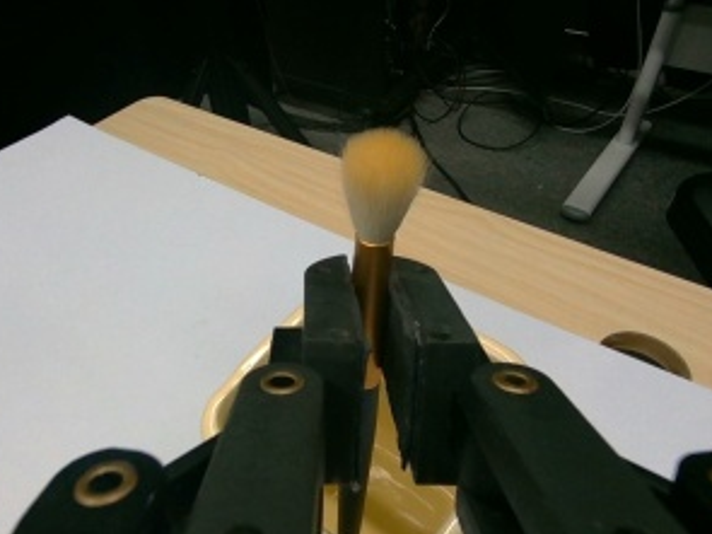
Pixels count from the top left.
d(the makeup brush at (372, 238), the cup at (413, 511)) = 0.6 feet
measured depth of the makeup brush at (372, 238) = 0.3 feet
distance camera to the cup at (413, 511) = 0.8 feet
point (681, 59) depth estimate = 4.3 feet
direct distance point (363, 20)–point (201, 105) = 1.7 feet
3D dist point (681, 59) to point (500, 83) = 1.9 feet
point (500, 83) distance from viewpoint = 5.9 feet
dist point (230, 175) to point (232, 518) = 1.4 feet
